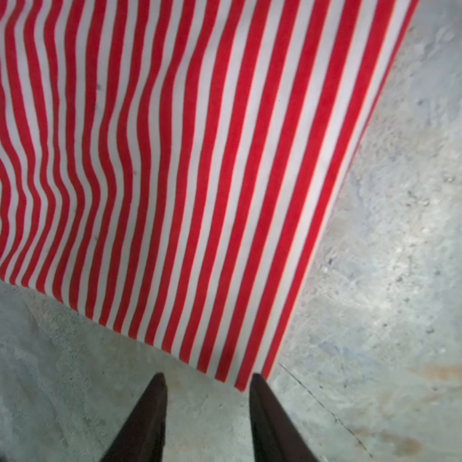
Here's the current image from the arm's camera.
Input: How far across, left or right, is the striped cloth @ x=142, y=135 from the jaws? Measure in m. Leave out the unit. Count right as positive.
Output: -0.031
Input: How far does the hand have to reach forward to get level with the striped cloth @ x=142, y=135? Measure in m. Leave out the unit.
Output: 0.064
